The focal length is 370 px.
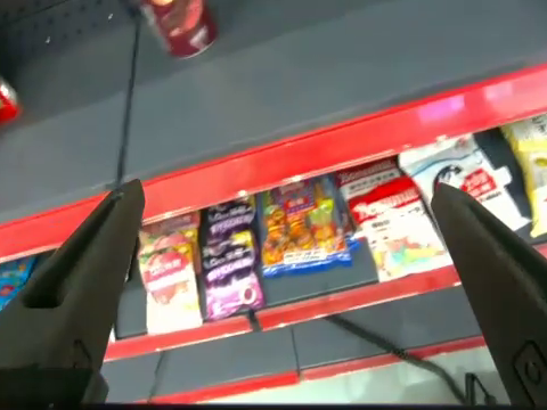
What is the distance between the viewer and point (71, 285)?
0.263ft

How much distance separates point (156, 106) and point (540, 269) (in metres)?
0.361

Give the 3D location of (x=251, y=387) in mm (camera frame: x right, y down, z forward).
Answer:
(-60, 495, 989)

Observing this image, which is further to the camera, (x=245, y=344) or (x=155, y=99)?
(x=245, y=344)

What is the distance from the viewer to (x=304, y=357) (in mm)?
957

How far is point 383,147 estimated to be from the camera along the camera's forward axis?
309 mm

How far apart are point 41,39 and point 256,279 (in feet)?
1.617

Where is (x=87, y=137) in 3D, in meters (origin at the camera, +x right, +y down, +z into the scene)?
(-0.194, -0.070, 0.382)

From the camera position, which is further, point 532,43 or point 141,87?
point 141,87

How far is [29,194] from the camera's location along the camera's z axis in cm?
35.7

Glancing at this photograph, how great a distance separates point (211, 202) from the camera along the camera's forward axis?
33.1 cm

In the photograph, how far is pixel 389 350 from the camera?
3.022ft

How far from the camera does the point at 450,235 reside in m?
0.118

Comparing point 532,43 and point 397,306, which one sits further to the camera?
point 397,306

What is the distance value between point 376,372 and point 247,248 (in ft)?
1.917

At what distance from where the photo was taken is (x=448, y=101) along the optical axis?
0.962 feet

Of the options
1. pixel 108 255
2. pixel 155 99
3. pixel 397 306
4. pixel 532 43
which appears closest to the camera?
pixel 108 255

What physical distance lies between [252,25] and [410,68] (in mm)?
189

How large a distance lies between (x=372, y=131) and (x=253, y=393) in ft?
3.075

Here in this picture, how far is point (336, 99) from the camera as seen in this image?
1.027 feet

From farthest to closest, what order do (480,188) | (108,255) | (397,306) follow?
(397,306)
(480,188)
(108,255)

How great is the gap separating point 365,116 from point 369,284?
1.292 ft

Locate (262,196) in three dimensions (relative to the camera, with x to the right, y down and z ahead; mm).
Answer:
(-21, -15, 730)
